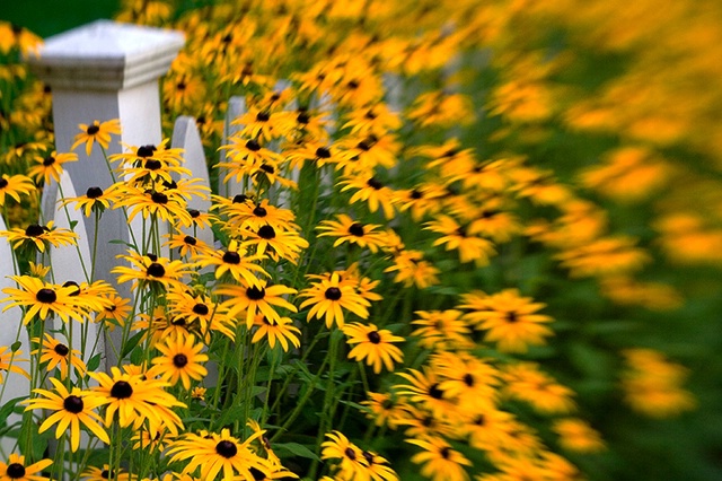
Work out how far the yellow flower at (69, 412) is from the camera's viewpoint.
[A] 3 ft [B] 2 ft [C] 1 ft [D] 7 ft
[A]
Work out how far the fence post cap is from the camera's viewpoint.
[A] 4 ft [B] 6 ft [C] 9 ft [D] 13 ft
[A]
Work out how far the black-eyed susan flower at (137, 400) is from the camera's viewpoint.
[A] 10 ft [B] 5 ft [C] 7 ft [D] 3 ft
[D]
